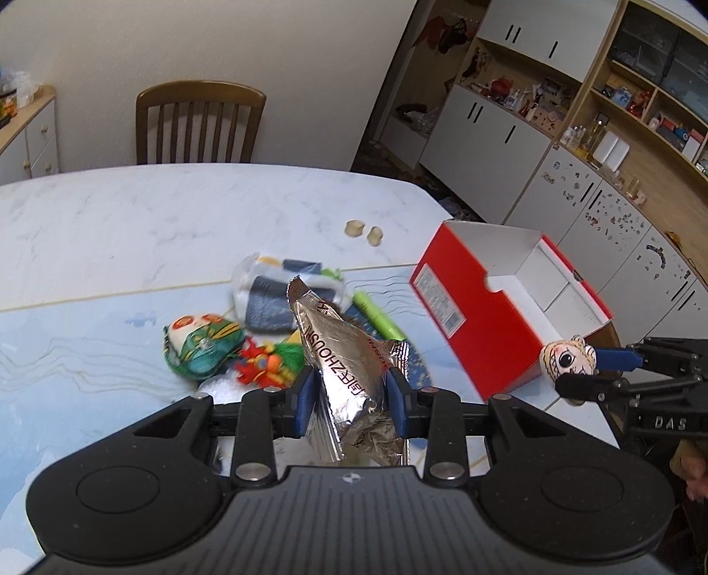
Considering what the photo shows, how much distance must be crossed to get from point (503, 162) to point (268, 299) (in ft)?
7.356

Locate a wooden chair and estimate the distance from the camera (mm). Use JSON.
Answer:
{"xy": [199, 121], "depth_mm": 966}

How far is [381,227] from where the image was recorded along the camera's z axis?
1.835 ft

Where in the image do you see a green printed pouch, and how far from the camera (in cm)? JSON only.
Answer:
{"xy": [204, 345], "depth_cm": 25.1}

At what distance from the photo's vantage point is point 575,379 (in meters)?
0.177

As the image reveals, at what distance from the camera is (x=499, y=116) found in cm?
195.0

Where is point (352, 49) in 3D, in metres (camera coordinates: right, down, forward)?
(0.004, -0.965, 1.040)

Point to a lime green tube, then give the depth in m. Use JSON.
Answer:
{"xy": [379, 316], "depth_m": 0.387}

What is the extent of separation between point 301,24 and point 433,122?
1.945 m

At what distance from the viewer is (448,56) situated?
7.913 feet

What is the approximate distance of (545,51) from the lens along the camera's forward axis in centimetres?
147.5

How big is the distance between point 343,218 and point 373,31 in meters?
1.032

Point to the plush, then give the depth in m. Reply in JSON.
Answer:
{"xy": [566, 361], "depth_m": 0.194}

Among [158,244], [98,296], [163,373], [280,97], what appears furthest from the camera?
[280,97]

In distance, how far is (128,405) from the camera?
230 millimetres

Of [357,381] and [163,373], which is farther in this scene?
[163,373]

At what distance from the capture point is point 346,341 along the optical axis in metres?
0.151

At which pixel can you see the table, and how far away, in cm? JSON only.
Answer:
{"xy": [132, 230], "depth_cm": 36.9}

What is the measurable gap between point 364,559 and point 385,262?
0.466 m

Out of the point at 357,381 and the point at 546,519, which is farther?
the point at 357,381

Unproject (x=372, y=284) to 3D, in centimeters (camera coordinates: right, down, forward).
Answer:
(2.9, -1.4, 44.8)

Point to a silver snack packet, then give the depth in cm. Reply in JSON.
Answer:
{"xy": [343, 367], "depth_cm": 13.9}

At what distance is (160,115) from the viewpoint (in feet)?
2.802
